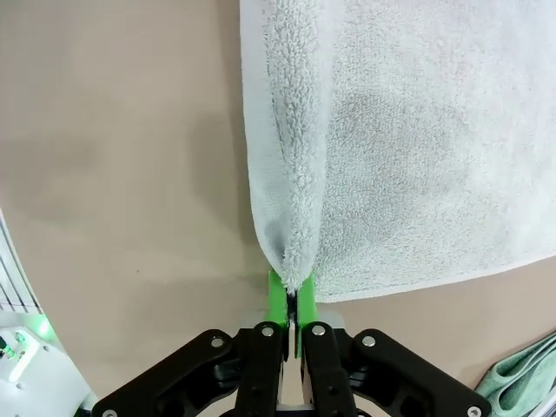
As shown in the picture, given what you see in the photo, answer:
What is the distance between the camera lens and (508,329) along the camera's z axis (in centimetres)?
21.5

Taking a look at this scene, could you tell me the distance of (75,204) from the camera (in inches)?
5.28

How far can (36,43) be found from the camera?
0.098 m

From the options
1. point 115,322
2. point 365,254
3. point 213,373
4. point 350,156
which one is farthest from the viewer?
point 115,322

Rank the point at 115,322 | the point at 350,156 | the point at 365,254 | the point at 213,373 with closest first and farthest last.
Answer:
the point at 213,373
the point at 350,156
the point at 365,254
the point at 115,322

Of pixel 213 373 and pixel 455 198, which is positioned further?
pixel 455 198

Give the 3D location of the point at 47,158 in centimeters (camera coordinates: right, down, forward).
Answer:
(-11.2, -2.8, 12.2)

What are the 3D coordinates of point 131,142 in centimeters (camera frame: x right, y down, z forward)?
(-6.4, -3.2, 12.5)

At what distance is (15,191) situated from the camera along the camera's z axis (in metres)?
0.126

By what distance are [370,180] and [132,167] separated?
105 mm

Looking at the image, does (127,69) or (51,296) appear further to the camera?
(51,296)

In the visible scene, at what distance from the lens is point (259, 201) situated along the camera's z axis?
13.0 centimetres

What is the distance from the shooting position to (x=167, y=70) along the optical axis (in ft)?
0.374

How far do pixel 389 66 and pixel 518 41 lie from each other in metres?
0.078

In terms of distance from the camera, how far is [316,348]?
96 mm

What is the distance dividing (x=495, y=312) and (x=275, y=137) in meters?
0.216

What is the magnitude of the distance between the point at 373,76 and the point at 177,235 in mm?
113

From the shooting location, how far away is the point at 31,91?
0.107 meters

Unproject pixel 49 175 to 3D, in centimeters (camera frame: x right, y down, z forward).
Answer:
(-11.3, -2.0, 12.6)

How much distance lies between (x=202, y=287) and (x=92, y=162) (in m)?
0.084

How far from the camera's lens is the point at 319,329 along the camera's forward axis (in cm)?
10.6

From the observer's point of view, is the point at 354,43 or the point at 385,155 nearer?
the point at 354,43

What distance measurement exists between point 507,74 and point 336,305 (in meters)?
0.151
